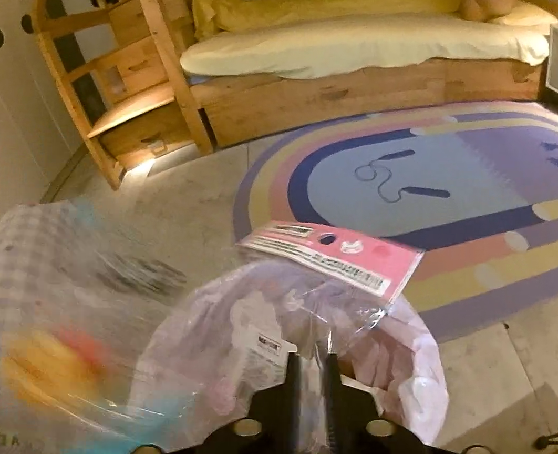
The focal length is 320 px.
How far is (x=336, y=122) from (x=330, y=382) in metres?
1.178

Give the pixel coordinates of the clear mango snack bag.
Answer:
[58, 370]

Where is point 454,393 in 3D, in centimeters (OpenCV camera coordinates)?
(27.5, 25.3, 40.4)

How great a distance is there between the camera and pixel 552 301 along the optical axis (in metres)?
0.458

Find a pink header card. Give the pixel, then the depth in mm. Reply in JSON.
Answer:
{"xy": [336, 264], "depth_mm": 144}

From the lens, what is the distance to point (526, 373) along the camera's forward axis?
38.3cm

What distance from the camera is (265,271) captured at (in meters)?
0.157

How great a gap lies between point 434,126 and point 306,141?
45.4 centimetres

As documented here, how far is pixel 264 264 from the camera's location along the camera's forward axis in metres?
0.160

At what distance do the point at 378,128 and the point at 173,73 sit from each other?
740 millimetres

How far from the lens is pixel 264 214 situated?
852 millimetres

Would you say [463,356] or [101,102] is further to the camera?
[101,102]

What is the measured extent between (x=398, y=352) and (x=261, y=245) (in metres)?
0.157

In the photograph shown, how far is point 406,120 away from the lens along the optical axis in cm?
107.4

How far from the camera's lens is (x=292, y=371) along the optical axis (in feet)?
0.324

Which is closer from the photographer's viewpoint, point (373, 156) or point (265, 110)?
point (373, 156)

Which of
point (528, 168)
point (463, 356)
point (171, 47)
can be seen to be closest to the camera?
point (463, 356)

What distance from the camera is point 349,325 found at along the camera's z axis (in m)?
0.131

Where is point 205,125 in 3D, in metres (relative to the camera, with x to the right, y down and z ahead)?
(-0.283, -0.397, 1.190)
